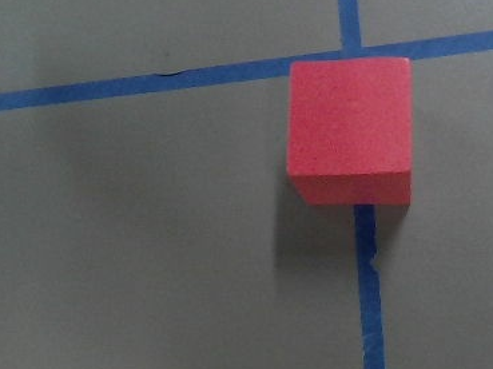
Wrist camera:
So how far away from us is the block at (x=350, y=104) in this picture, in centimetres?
Approx. 25.2 cm
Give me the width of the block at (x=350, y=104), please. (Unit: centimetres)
Approx. 5.0 cm
